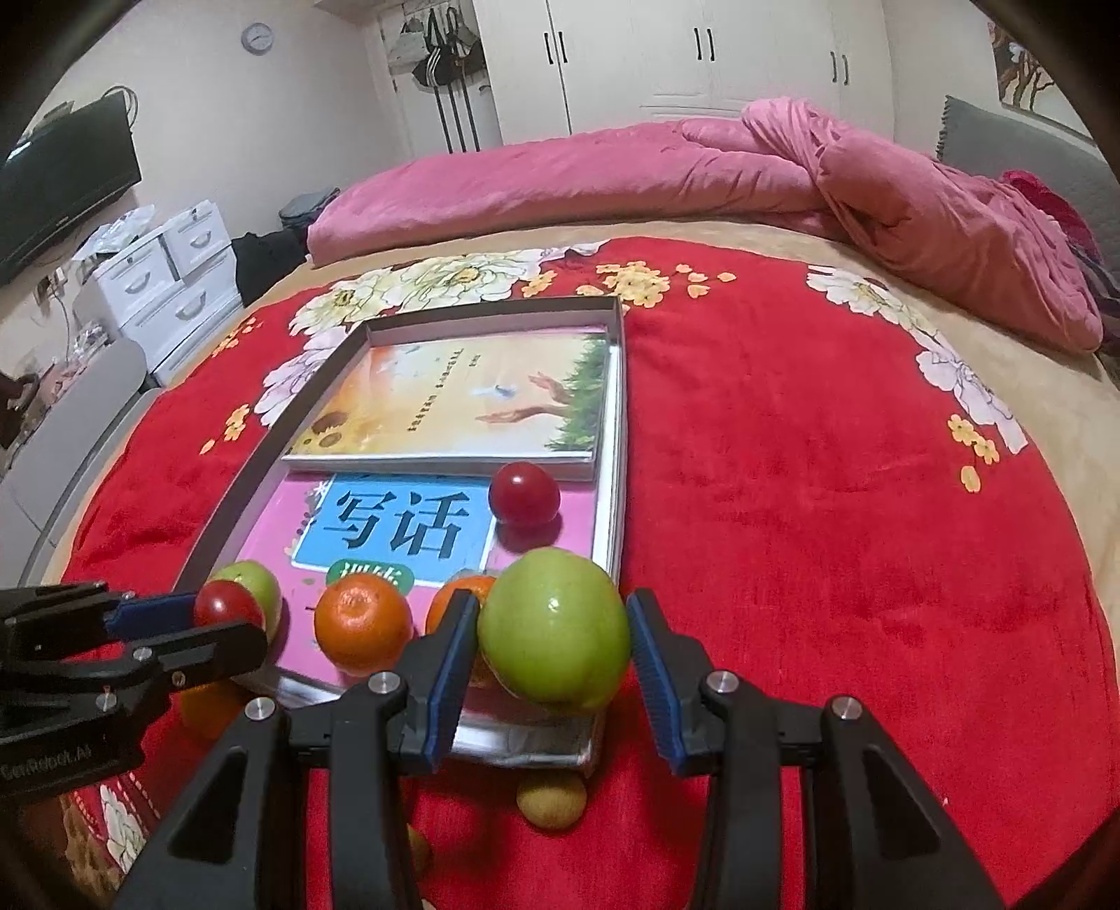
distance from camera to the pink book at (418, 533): 207 mm
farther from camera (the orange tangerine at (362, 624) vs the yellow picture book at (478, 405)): the yellow picture book
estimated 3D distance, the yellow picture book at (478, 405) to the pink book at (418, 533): 92 mm
